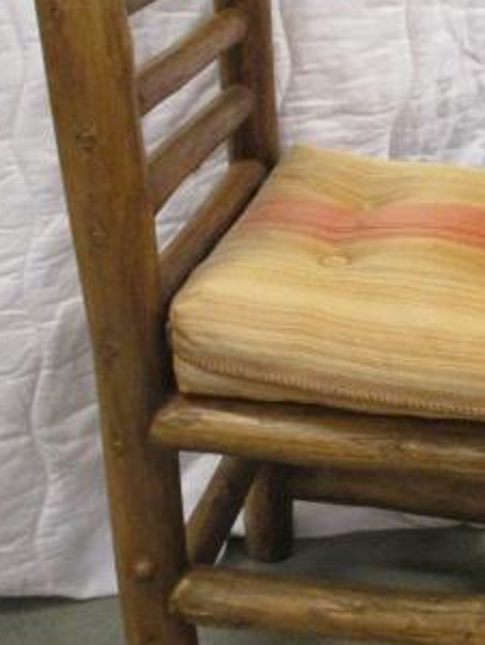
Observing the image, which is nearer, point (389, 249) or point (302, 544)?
point (389, 249)

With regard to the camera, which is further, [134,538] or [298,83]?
[298,83]

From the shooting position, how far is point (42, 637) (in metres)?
1.02

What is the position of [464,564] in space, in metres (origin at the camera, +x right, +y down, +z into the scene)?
(0.23, 0.25, 1.08)

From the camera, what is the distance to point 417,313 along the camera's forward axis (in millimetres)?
612

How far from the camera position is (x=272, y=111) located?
899mm

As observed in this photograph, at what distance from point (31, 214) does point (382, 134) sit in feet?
1.03

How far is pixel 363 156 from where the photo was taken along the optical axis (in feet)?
2.98

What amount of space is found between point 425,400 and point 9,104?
439mm

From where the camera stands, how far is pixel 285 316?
0.62 m

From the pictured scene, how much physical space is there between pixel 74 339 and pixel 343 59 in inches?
13.3

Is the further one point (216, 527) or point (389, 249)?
point (216, 527)

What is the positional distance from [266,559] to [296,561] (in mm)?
32

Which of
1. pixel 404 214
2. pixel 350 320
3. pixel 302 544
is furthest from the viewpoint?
pixel 302 544

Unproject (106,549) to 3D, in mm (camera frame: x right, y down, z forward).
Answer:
(-128, 216, 1049)

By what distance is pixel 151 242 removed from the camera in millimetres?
647

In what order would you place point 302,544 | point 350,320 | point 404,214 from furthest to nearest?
point 302,544
point 404,214
point 350,320

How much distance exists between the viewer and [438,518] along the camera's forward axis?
43.2 inches

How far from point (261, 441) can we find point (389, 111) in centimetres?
42

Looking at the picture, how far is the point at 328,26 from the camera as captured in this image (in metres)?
0.91

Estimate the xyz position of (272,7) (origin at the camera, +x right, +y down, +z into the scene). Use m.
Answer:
(0.03, -0.27, 0.90)

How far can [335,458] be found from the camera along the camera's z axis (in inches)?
25.0

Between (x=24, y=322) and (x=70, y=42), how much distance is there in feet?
1.30
